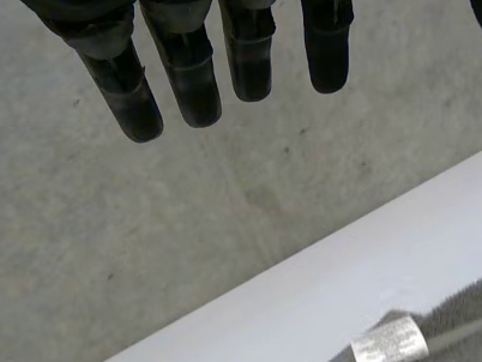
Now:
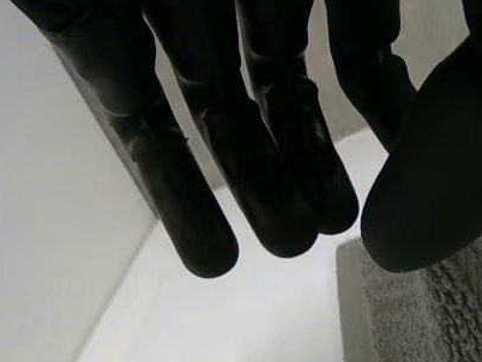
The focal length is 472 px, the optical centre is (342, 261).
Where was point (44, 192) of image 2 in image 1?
out of view
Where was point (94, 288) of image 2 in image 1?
out of view
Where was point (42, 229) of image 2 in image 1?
out of view
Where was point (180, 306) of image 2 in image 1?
out of view
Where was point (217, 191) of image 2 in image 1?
out of view
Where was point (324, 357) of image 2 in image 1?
out of view
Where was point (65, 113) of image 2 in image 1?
out of view
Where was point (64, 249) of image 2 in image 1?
out of view
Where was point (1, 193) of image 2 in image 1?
out of view
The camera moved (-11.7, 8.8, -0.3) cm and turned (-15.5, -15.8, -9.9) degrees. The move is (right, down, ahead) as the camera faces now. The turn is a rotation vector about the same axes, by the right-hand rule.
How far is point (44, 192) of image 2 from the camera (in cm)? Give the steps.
Same point in image 1: out of view, so can't triangulate
Depth by eye ≈ 49.7 cm
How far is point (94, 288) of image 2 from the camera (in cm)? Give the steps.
Same point in image 1: out of view, so can't triangulate
Depth by eye ≈ 51.2 cm
